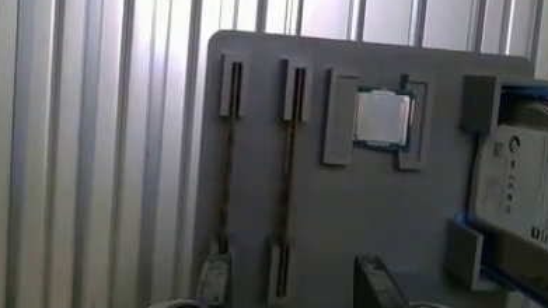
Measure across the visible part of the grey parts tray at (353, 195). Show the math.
Actual size ~ 17.1 cm
Edge pixels: (199, 184), (466, 205)
Size in pixels = sqrt((466 - 199)**2 + (205 - 184)**2) = 268 px
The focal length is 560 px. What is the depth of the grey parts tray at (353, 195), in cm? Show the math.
Distance = focal length * actual size / size in pixels = 560 * 17.1 / 268 = 35.7 cm
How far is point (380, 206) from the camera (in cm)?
34.9
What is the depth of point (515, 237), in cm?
30.1
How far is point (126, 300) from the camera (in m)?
0.35
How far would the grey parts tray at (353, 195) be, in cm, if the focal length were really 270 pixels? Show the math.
Distance = focal length * actual size / size in pixels = 270 * 17.1 / 268 = 17.2 cm
